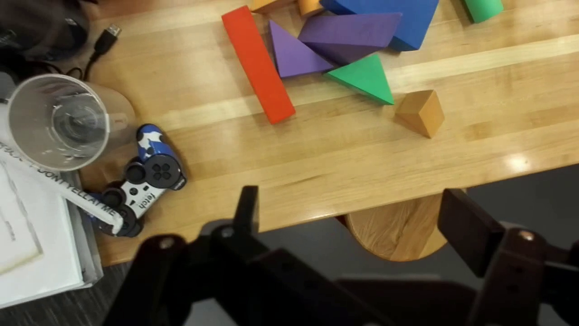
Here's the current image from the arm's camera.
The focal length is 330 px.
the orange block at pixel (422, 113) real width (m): 0.067
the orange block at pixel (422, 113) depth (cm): 43.2
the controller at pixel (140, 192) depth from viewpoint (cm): 43.5
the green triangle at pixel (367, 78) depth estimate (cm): 44.8
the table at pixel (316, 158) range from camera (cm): 49.7
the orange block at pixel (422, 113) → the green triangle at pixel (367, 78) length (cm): 8.5
